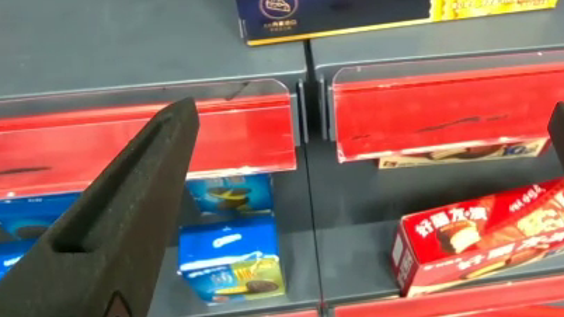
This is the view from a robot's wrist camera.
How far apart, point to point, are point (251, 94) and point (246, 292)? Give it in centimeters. 36.6 centimeters
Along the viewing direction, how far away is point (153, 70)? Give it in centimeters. 22.6 centimeters
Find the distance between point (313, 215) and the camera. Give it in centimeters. 61.1 centimeters
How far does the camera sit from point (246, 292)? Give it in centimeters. 53.7 centimeters
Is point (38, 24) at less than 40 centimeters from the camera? yes
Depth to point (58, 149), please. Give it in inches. 9.0 inches
